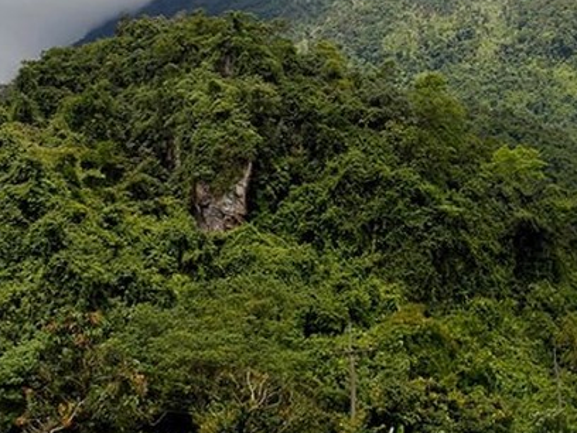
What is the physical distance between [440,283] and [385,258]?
366 centimetres

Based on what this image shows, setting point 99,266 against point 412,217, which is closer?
point 99,266

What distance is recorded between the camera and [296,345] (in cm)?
4388

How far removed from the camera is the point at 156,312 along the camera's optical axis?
43.0 m

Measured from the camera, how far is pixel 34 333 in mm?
42543

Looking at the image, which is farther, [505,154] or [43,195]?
[505,154]

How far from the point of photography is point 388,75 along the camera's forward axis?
69087 millimetres

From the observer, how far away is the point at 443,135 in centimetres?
6293

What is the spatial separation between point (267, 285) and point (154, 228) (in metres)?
7.18

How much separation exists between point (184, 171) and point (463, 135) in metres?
21.9

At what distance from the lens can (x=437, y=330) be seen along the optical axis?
46.3 metres

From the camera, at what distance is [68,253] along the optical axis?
45.4 metres

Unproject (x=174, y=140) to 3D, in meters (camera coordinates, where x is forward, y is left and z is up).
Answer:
(56.83, 6.99, 4.65)

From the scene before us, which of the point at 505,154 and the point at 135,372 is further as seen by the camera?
the point at 505,154

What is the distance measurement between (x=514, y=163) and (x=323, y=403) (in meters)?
32.1

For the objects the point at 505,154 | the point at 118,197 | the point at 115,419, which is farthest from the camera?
the point at 505,154

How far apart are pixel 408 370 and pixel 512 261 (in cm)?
1987

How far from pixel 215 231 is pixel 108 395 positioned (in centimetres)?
3196

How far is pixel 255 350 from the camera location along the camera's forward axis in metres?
39.2

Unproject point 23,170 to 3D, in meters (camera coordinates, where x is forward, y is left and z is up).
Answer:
(49.05, 14.19, 2.46)

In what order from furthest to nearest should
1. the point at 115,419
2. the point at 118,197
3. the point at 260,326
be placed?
the point at 118,197, the point at 260,326, the point at 115,419

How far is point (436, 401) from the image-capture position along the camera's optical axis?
31229 mm

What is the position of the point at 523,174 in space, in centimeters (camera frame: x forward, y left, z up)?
(6558, -1621, 290)
